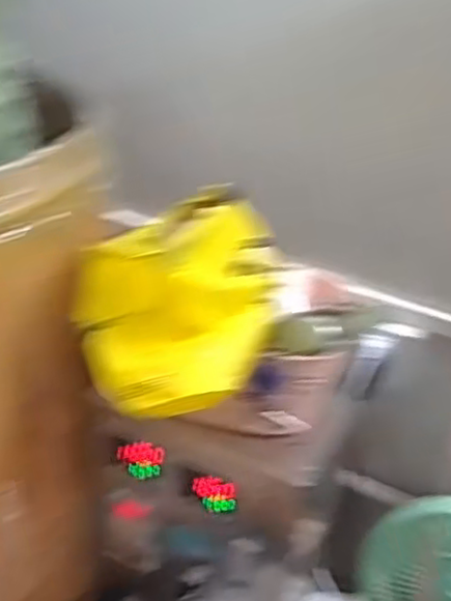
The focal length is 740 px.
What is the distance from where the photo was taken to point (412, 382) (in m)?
1.04

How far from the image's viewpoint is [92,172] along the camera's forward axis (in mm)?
736

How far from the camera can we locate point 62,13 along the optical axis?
2.18m

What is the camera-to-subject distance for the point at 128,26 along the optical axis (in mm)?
2207

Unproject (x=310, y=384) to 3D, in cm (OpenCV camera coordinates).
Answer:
(7.8, 7.9, 67.7)

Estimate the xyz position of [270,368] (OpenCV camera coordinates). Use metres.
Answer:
(0.039, 0.061, 0.648)

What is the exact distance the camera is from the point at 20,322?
0.69 m

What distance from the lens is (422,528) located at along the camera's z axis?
776 millimetres

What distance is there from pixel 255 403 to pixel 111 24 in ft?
5.97

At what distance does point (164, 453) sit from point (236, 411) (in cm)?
10.4

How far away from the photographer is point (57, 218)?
704 mm

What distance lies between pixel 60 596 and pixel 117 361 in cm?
39.0

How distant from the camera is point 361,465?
1026 millimetres

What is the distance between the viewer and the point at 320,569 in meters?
1.05

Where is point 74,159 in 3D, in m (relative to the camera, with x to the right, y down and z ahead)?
(-0.143, -0.131, 0.709)

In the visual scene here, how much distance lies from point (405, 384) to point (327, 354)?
421 mm

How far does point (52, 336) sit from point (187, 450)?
17.5 cm
